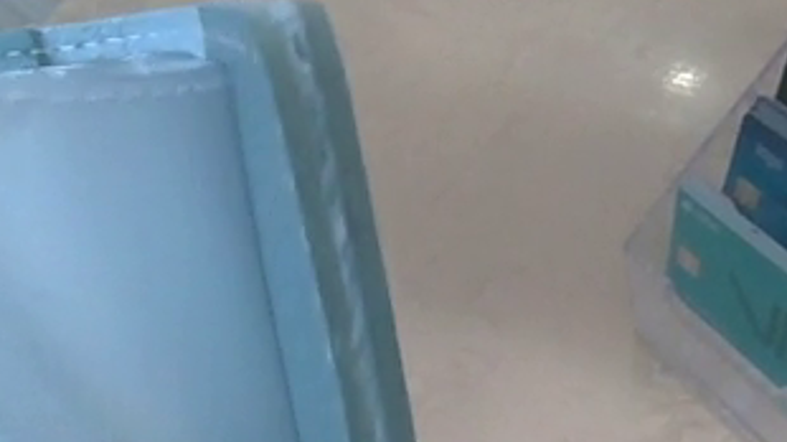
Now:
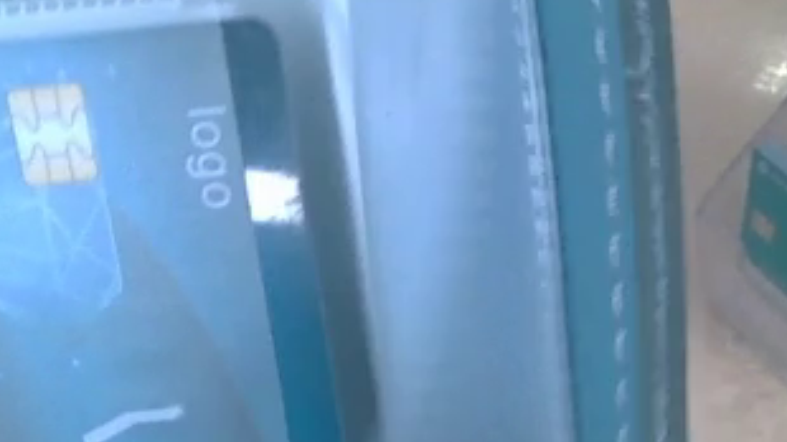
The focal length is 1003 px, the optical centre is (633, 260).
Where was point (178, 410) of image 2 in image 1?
moved
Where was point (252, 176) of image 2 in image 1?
moved
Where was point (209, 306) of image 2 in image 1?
moved
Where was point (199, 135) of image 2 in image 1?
moved
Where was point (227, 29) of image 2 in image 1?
moved
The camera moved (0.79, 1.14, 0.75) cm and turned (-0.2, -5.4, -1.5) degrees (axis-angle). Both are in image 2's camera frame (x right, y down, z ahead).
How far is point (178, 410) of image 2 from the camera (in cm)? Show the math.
Match in image 1: it moved, so can't triangulate
Estimated depth ≈ 11.7 cm
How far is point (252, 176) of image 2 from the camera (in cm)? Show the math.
Match in image 1: it moved, so can't triangulate
Estimated depth ≈ 11.3 cm
